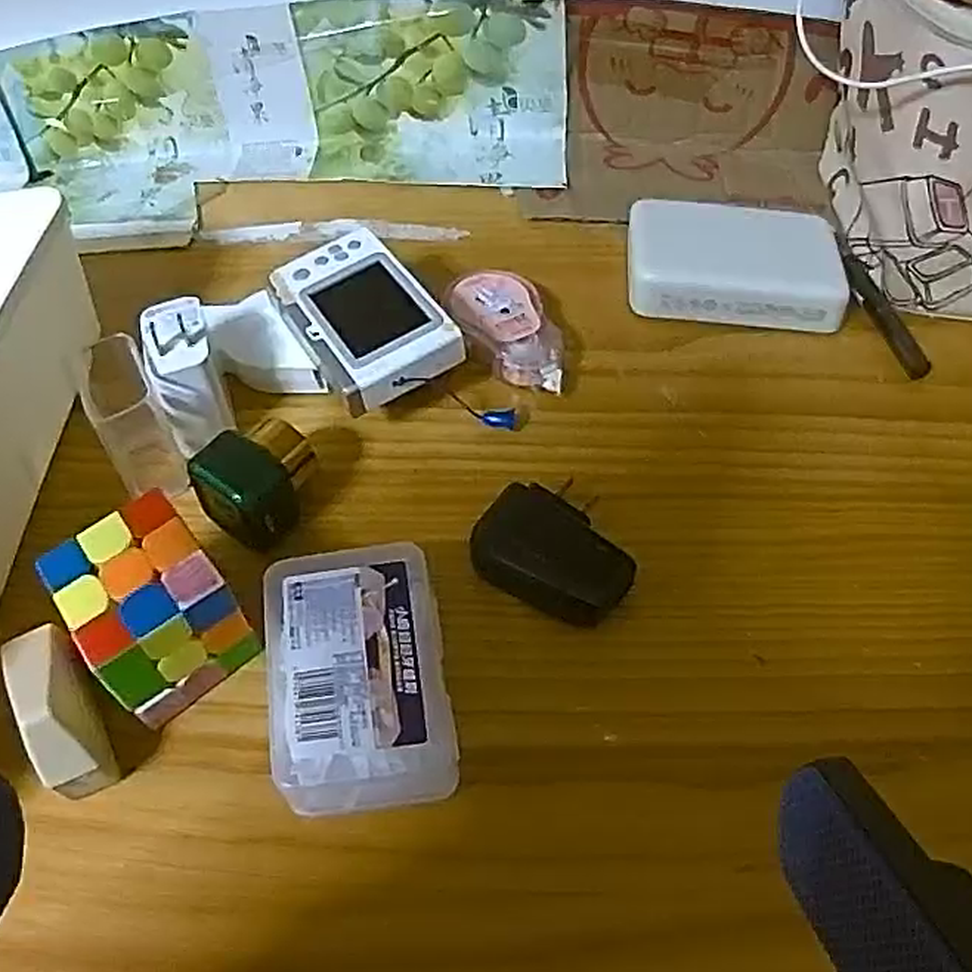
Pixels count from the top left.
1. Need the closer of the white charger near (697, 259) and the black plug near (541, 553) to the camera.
The black plug
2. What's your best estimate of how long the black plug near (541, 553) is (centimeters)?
6.3 centimeters
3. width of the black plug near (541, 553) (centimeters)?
4.2 centimeters
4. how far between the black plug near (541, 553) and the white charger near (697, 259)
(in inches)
7.4 inches
